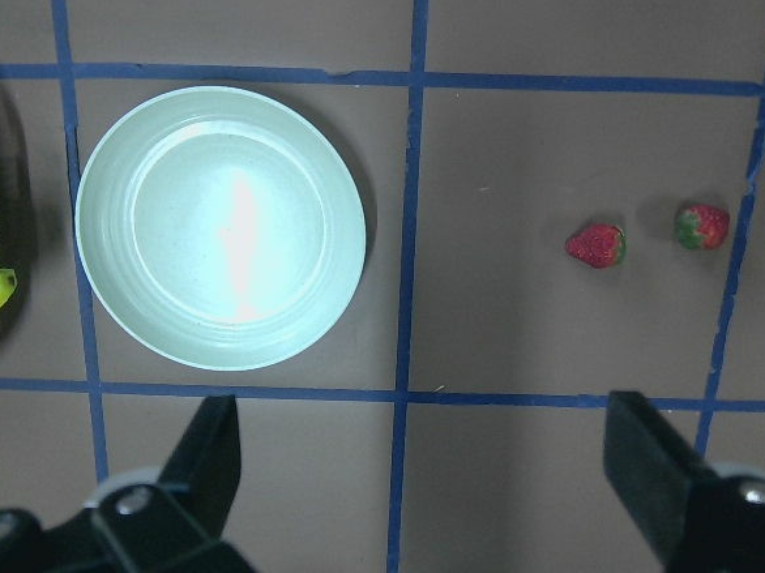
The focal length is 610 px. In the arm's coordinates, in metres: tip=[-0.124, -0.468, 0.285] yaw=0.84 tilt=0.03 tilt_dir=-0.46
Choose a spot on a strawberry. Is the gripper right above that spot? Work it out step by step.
Strawberry: pixel (597, 246)
Going straight down, the gripper lands at: (398, 218)
Error right in the picture ≈ 0.134 m
Error up in the picture ≈ -0.017 m
Picture right, in the arm's axes = (cos(yaw), sin(yaw)) = (cos(0.84), sin(0.84)) = (0.667, 0.745)
Picture up, in the arm's axes = (-sin(yaw), cos(yaw)) = (-0.745, 0.667)
Move = error right * picture right + error up * picture up = 0.134 * (0.667, 0.745) + (-0.017) * (-0.745, 0.667) = (0.102, 0.088) m
New position = tip + move = (-0.124, -0.468) + (0.102, 0.088) = (-0.022, -0.380) m
Distance to move = sqrt(0.102^2 + 0.088^2) = 0.135 m
Lined up (within 0.02 m)? 0.135 >= 0.02, so no
